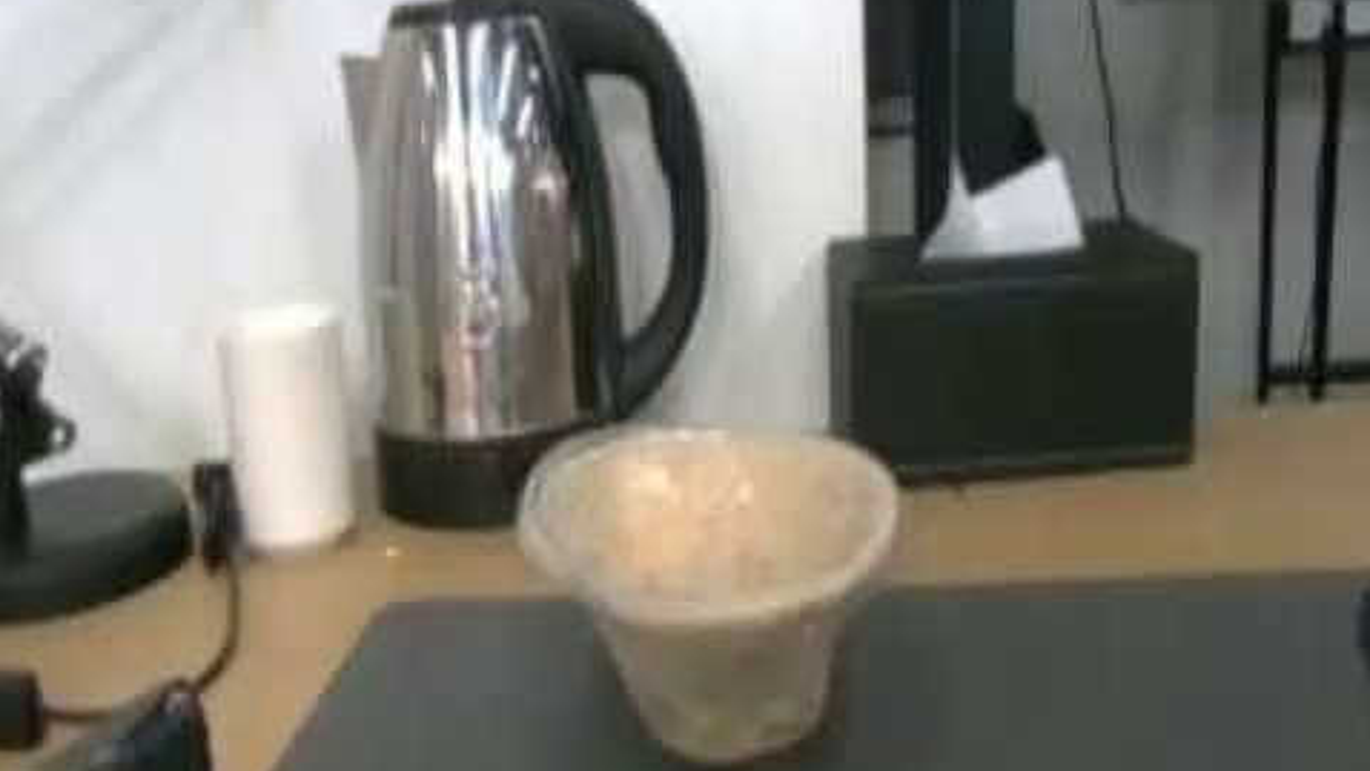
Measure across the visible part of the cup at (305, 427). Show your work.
Actual size ≈ 6.3 cm
Endpoints: (229, 432), (349, 425)
Size in the image = √((349 − 229)² + (432 − 425)²) = 120 px
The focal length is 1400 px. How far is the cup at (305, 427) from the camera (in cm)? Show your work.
Depth = focal length × actual size / size in the image = 1400 × 6.3 / 120 = 73.5 cm
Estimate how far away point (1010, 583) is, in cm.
65.4
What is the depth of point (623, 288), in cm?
89.2
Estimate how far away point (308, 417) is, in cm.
75.1
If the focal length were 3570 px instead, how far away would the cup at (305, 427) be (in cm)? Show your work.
Depth = focal length × actual size / size in the image = 3570 × 6.3 / 120 = 187.4 cm
